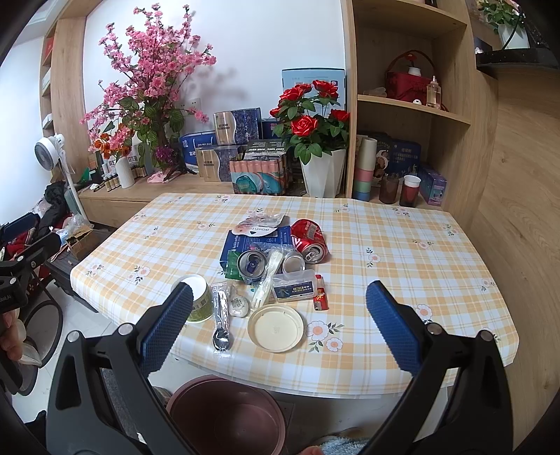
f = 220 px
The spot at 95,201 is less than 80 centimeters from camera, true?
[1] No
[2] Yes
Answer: [1]
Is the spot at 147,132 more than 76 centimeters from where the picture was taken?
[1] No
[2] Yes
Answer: [2]
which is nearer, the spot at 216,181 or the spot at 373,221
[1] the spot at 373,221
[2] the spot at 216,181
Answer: [1]
